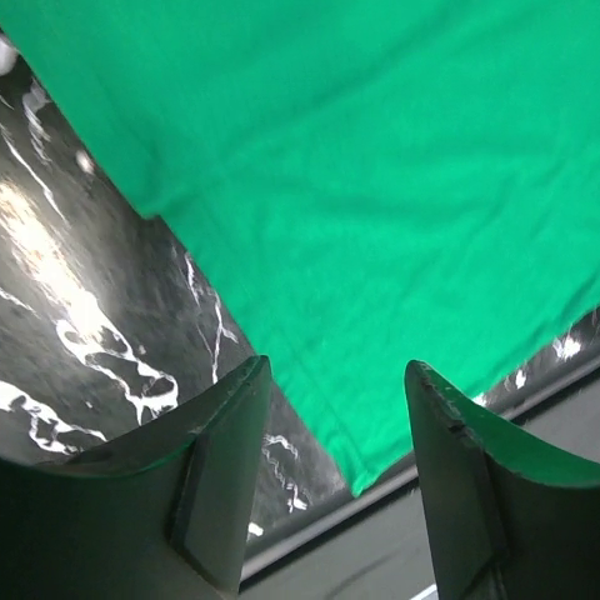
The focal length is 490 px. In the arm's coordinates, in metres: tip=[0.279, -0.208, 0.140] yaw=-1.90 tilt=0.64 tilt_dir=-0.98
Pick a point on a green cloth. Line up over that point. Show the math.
Green cloth: at (429, 180)
Going straight down, the gripper lands at: (241, 260)
Gap right in the image ≈ 0.110 m
Gap up in the image ≈ 0.038 m
Image right, in the arm's axes = (cos(yaw), sin(yaw)) = (cos(-1.90), sin(-1.90)) = (-0.323, -0.946)
Image up, in the arm's axes = (-sin(yaw), cos(yaw)) = (0.946, -0.323)
Move = gap right × image right + gap up × image up = 0.110 × (-0.323, -0.946) + 0.038 × (0.946, -0.323) = (0.000, -0.116) m
New position = tip + move = (0.279, -0.208) + (0.000, -0.116) = (0.279, -0.324) m
Length of the move = √(0.000² + (-0.116)²) = 0.116 m
Lined up already (within 0.02 m)? 0.116 ≥ 0.02, so no
